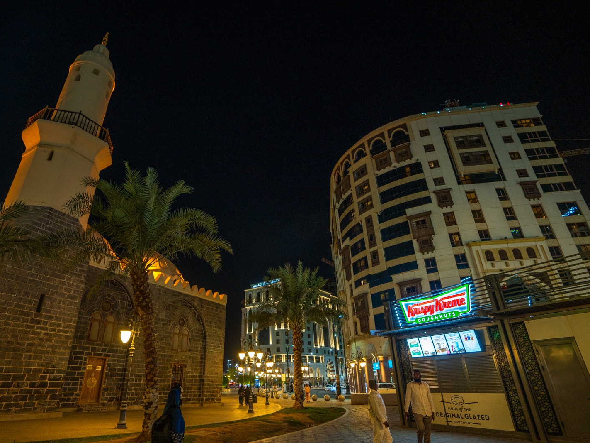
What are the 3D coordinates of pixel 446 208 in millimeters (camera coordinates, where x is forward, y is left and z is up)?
(35669, -16802, 1457)

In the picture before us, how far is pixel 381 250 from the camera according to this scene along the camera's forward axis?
38386mm

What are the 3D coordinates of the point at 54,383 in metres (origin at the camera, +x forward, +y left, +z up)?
(13.72, 10.56, -7.13)

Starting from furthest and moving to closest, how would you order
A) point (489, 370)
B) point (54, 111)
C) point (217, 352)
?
point (217, 352) → point (54, 111) → point (489, 370)

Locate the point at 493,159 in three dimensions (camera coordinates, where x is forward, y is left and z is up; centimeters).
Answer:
(3688, -2265, 704)

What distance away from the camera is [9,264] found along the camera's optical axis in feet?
43.4

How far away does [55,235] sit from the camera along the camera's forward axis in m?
11.9

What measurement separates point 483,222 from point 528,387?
28.3 meters

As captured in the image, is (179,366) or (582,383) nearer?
(582,383)

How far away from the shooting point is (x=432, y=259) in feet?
113

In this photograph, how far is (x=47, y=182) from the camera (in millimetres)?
16210

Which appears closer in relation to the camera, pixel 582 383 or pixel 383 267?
pixel 582 383

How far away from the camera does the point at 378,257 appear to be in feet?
126

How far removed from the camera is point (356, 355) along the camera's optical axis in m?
38.7

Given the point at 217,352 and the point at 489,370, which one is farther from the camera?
the point at 217,352

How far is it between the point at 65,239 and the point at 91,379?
9.40m

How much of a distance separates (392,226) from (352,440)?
30997 mm

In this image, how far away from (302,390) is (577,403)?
1385 cm

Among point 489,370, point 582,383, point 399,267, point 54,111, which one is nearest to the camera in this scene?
point 582,383

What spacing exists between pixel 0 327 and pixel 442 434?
1710 cm

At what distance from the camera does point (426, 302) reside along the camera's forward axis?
1238cm

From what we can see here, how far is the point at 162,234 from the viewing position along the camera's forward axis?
11387 millimetres

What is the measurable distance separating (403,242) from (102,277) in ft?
103
